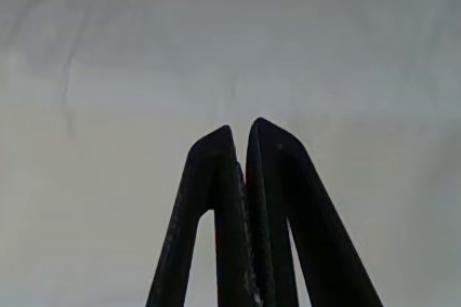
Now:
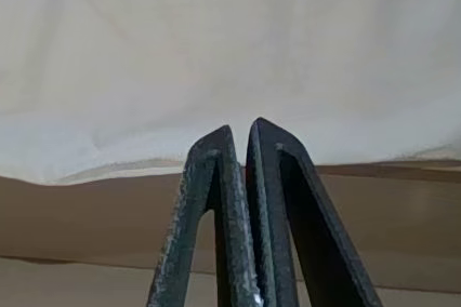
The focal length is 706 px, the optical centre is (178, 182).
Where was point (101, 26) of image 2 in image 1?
[52, 187]
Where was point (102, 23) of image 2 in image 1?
[54, 183]
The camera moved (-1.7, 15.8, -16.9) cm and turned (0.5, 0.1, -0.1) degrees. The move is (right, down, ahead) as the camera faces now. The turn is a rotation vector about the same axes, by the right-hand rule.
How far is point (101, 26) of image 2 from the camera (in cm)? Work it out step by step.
Same point in image 1: (52, 187)
Lens distortion: small
Without the rotation = (52, 187) rotated by (-0.5, -0.1, 0.1) degrees = (51, 193)
Disparity in y = 193 - 26 = 167 px
Pixels from centre = 193 - 182 = 11 px
Depth = (focal length · move down - pixels from centre · move ahead) / disparity = (706 · 15.8 - 11 · (-16.9)) / 167 = (11154.8 - (-185.9)) / 167 = 11340.7 / 167 = 67.9 cm
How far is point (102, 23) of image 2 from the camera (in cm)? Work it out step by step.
Same point in image 1: (54, 183)
Lens distortion: small
Without the rotation = (54, 183) rotated by (-0.5, -0.1, 0.1) degrees = (53, 189)
Disparity in y = 189 - 23 = 166 px
Pixels from centre = 189 - 182 = 7 px
Depth = (focal length · move down - pixels from centre · move ahead) / disparity = (706 · 15.8 - 7 · (-16.9)) / 166 = (11154.8 - (-118.3)) / 166 = 11273.1 / 166 = 67.9 cm
